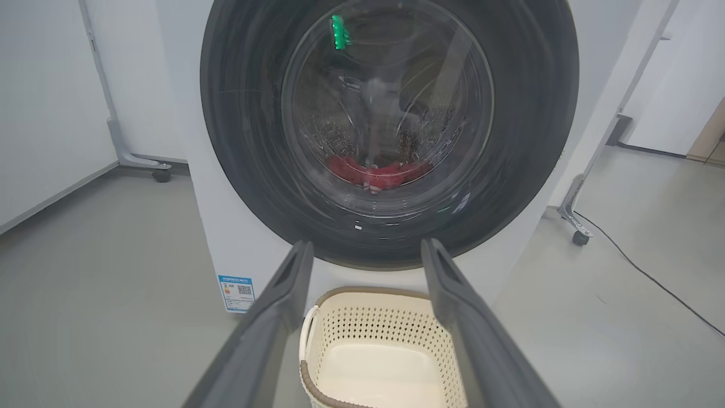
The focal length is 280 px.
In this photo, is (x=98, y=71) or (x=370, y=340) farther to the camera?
(x=98, y=71)

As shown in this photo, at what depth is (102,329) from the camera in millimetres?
527

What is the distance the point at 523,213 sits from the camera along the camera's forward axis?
1.457 ft

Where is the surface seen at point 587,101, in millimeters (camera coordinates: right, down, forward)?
(294, -157, 351)

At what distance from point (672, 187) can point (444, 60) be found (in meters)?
2.510

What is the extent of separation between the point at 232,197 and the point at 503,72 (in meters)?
0.408

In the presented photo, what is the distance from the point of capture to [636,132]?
7.891ft

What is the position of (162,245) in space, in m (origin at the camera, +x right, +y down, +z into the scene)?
(-0.562, 0.069, 0.753)

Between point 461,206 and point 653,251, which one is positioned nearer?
point 461,206

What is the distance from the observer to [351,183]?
1.631 ft

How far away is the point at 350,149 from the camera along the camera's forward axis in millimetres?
470

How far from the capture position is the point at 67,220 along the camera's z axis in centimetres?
79.3

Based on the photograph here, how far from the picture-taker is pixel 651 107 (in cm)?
228.0

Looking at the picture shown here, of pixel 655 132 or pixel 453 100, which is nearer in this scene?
pixel 453 100

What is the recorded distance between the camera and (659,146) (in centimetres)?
243.3

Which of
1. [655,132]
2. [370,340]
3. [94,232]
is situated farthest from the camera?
[655,132]

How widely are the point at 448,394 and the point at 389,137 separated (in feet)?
1.486

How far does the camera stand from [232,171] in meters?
0.368

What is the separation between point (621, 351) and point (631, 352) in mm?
30

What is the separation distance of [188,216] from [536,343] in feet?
3.414

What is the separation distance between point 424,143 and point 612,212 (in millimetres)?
1433

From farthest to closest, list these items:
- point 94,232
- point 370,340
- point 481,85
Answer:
point 94,232 → point 370,340 → point 481,85

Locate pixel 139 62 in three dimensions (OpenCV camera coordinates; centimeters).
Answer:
(-73.0, -51.5, 85.0)
